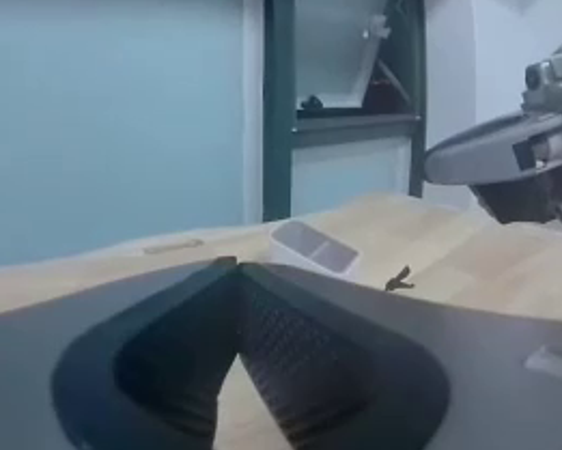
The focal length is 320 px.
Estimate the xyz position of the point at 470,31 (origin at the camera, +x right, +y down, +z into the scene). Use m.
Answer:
(0.922, -0.816, 1.240)

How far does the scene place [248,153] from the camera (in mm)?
1145

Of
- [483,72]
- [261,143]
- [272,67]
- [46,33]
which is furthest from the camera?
[483,72]

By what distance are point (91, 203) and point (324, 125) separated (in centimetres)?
85.9

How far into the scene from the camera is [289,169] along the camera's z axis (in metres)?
1.16

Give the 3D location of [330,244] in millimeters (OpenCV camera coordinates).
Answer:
(81, 33, 558)

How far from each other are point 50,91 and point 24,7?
9.90 inches

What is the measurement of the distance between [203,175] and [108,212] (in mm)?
331

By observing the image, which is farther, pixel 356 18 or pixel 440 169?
pixel 356 18

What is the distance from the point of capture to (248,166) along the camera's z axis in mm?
1164

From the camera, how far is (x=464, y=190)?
155.5 cm

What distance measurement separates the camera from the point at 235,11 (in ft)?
3.02

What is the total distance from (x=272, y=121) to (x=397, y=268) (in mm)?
664

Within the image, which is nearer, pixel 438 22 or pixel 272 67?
pixel 272 67

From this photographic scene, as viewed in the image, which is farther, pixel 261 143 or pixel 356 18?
pixel 356 18

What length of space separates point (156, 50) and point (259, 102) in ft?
1.33

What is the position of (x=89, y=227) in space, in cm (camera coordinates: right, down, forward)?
(-57.3, 3.7, 91.3)

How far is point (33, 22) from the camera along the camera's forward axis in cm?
59.7

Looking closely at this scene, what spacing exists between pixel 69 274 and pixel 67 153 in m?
0.47

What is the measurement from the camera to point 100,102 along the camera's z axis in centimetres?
79.2

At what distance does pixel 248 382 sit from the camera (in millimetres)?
370

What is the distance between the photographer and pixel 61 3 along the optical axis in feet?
2.02

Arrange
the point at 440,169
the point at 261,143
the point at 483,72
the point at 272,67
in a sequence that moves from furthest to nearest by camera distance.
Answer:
1. the point at 483,72
2. the point at 261,143
3. the point at 272,67
4. the point at 440,169
